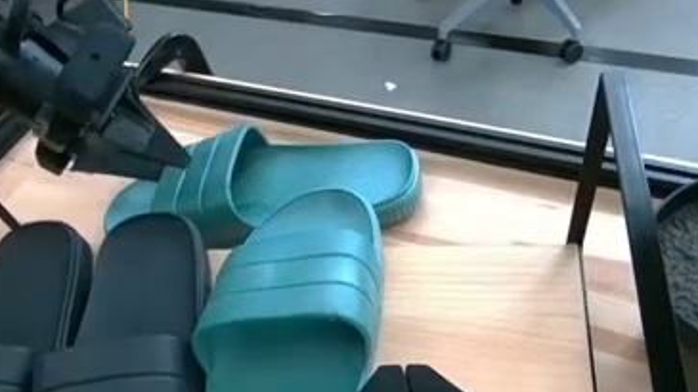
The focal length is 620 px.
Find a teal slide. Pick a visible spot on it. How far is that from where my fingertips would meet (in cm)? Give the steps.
Where the fingertips would meet: at (410, 390), depth ≈ 10.9 cm
Teal slide: at (289, 324), depth ≈ 35.7 cm
Ahead = object depth - fingertip depth = 35.7 - 10.9 = 24.8 cm
Right of the fingertips ≈ -4.5 cm
Down from the fingertips ≈ 0.4 cm
Distance = √(ahead² + right² + down²) = √(24.8² + (-4.5)² + 0.4²) = 25.2 cm
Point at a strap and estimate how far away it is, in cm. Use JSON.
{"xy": [129, 379], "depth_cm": 33.5}
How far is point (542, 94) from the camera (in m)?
1.98
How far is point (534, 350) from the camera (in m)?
0.37
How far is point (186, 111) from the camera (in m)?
0.64
